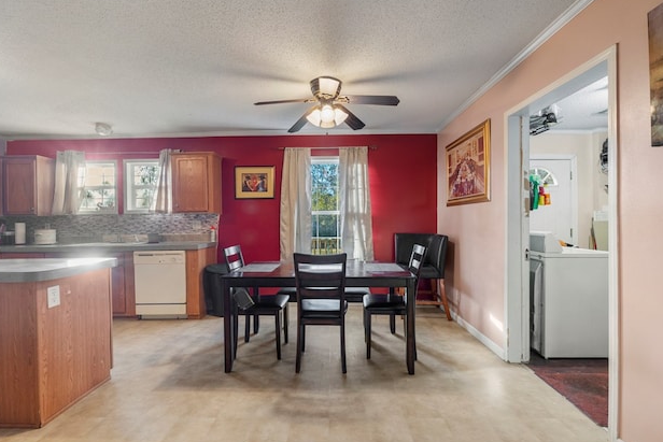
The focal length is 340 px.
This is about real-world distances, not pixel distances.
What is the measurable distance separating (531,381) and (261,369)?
2.04 meters

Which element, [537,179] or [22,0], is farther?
[537,179]

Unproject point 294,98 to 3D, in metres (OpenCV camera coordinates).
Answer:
(-0.39, -1.27, 3.53)

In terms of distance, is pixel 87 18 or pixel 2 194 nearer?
pixel 87 18

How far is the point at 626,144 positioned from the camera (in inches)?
65.2

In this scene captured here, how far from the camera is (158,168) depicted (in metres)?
4.71

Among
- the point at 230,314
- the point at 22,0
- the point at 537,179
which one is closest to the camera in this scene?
the point at 22,0

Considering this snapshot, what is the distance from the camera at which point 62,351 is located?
207 cm

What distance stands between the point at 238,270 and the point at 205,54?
174 centimetres

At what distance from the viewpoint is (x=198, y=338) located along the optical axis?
11.4 ft

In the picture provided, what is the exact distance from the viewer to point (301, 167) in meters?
4.77

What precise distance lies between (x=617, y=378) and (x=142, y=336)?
12.9 feet

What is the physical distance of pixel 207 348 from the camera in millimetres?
3167

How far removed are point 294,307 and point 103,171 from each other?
133 inches

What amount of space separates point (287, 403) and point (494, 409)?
130cm

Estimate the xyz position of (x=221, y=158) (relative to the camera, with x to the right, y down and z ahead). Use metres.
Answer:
(-1.57, -0.89, 4.82)

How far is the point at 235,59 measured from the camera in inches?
103

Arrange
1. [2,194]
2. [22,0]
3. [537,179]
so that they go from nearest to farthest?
1. [22,0]
2. [537,179]
3. [2,194]

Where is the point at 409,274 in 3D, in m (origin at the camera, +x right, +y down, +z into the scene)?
(0.61, 0.42, 2.65)

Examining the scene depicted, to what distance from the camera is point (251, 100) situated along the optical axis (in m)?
3.51

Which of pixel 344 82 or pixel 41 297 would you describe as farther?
pixel 344 82

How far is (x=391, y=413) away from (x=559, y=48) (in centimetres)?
253

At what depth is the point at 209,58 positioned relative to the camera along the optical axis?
259 centimetres
